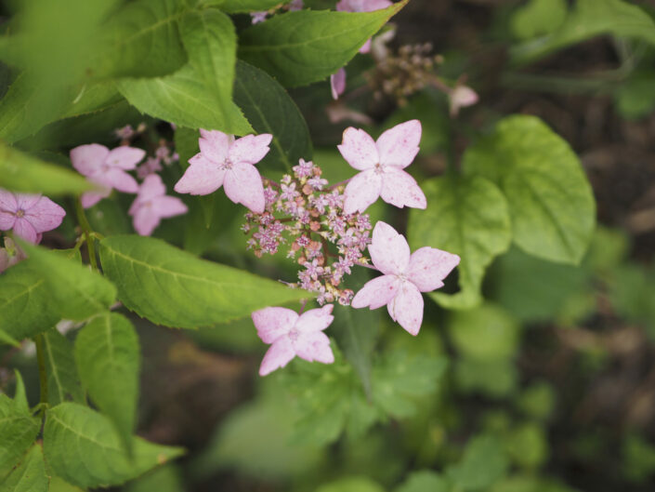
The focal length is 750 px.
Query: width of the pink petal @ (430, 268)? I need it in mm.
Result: 12 millimeters
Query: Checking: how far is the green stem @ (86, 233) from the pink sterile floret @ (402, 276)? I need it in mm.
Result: 91 millimeters
